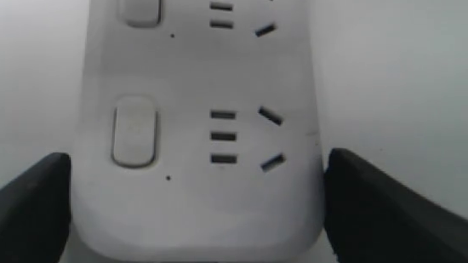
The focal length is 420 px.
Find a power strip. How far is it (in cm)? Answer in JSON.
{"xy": [228, 186], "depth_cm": 11.5}
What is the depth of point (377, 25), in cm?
17.6
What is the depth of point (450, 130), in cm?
16.6
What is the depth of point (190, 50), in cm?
12.7
